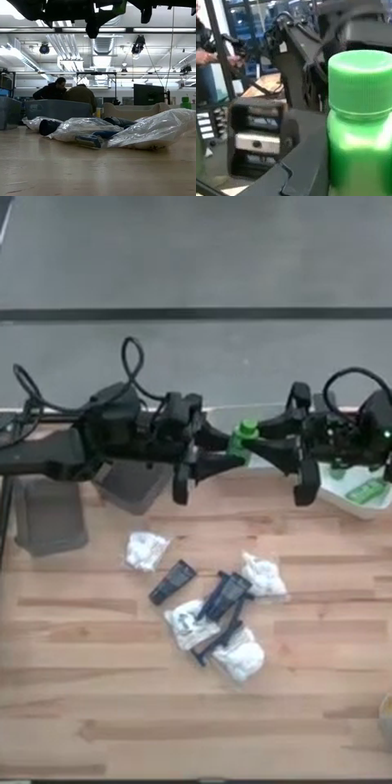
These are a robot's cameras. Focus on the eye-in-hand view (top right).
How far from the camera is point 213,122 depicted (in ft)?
6.192

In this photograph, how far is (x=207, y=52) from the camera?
78.73 inches

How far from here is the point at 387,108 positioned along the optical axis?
87mm

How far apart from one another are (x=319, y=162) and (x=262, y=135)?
0.129 metres

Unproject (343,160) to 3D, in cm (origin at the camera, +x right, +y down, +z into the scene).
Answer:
(1.5, 1.9, 9.0)

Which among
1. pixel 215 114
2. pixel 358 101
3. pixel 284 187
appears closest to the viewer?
pixel 284 187

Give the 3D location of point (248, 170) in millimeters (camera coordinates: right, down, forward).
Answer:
(-31, 50, 215)

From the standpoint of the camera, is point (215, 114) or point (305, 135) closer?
point (305, 135)

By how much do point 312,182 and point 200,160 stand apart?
7.001 feet

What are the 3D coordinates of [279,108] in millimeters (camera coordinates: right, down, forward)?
(-9, 7, 199)

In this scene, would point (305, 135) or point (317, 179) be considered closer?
point (317, 179)

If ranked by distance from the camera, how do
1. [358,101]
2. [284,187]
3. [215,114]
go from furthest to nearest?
[215,114] → [358,101] → [284,187]

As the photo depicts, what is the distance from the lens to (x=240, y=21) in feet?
14.670

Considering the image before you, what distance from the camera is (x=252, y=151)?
208 mm

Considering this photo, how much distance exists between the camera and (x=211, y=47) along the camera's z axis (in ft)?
6.600

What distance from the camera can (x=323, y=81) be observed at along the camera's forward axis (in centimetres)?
30.9

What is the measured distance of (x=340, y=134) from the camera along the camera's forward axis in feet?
0.297

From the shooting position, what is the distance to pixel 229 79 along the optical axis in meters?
1.873

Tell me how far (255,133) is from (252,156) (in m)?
0.017

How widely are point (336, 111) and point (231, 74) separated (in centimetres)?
185.6

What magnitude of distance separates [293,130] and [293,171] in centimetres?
10.6

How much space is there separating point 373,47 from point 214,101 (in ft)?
6.283

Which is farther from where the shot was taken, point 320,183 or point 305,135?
point 305,135
